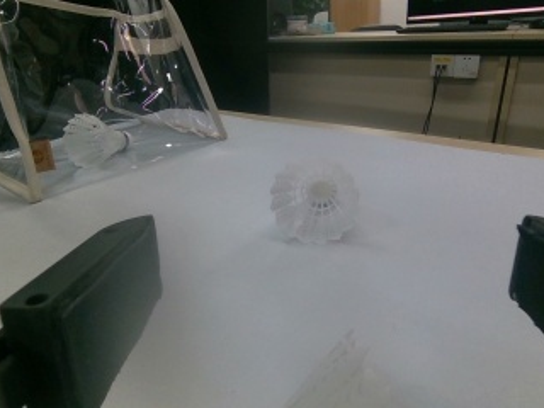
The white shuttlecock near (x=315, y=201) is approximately 6.1 cm in width.
